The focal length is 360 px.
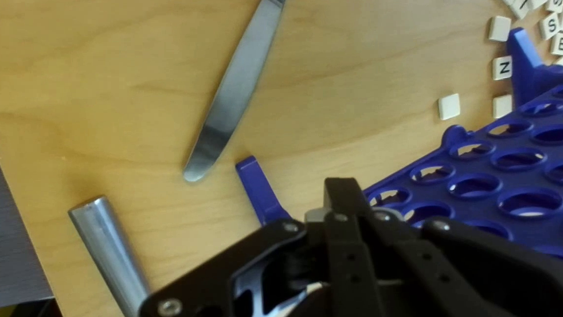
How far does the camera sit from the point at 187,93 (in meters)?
0.235

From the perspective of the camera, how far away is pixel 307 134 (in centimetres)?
27.1

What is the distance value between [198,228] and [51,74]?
0.436 feet

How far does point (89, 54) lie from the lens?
21.1 centimetres

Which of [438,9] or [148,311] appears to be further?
[438,9]

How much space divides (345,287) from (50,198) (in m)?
0.206

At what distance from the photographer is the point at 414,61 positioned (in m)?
0.291

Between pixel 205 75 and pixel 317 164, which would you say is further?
pixel 317 164

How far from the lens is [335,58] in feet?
0.874

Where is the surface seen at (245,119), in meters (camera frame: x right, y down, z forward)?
(-0.025, -0.027, 0.252)

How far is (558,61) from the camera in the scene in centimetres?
34.6

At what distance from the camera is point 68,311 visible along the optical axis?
23.5 centimetres

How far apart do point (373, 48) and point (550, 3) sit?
187mm

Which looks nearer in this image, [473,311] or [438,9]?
[473,311]

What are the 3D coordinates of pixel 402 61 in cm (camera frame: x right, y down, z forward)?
(9.6, -7.7, 28.7)

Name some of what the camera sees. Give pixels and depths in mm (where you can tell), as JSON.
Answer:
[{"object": "panel", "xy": [526, 178]}, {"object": "table knife", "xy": [241, 77], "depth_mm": 237}]

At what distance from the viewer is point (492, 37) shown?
31.1 cm

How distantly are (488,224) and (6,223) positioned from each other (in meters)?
0.496
